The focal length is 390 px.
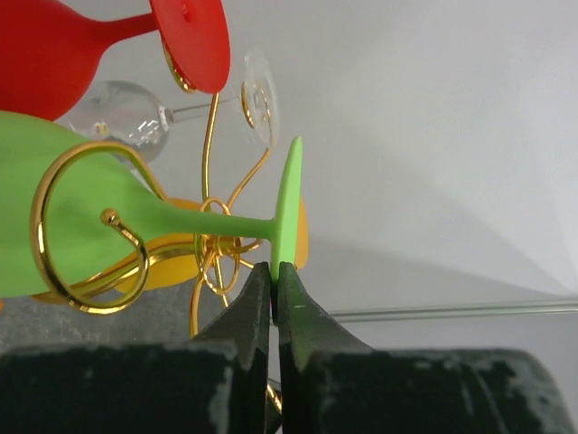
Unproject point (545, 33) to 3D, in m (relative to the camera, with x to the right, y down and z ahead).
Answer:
(0.304, -0.218, 0.464)

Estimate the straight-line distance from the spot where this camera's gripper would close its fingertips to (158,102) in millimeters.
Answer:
204

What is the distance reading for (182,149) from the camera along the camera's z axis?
2.062 feet

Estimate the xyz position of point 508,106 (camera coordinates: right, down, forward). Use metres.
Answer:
(0.308, -0.156, 0.551)

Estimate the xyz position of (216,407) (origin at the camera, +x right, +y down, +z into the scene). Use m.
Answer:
(-0.006, 0.015, 0.031)

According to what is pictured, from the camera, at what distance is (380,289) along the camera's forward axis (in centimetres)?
102.5

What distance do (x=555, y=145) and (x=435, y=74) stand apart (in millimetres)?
252

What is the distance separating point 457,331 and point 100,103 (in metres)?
1.052

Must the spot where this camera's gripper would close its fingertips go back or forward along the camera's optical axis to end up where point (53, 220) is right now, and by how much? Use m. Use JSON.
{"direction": "back", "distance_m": 0.028}

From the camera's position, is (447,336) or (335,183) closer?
(335,183)

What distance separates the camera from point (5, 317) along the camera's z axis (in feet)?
1.389

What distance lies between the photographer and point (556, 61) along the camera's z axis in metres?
0.494

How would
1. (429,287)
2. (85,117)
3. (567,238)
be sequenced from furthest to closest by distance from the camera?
(429,287) → (567,238) → (85,117)

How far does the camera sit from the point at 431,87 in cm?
52.9

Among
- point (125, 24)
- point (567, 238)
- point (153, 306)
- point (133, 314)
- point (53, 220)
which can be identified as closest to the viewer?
point (53, 220)

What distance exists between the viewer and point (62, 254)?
124 mm

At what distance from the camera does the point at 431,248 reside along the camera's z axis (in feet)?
2.804

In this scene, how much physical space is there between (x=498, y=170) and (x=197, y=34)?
2.014 ft

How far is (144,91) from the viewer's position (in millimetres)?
295

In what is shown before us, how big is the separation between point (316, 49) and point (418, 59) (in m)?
0.131

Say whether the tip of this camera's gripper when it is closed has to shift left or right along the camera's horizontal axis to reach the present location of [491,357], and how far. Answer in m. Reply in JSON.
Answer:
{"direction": "right", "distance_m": 0.022}

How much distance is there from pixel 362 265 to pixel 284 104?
0.493 m

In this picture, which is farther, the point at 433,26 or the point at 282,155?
the point at 282,155

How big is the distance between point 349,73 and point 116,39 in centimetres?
38.1

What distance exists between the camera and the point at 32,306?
0.457 meters

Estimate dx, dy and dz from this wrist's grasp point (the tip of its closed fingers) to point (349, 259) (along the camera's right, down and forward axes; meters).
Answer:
(0.145, 0.080, 0.756)
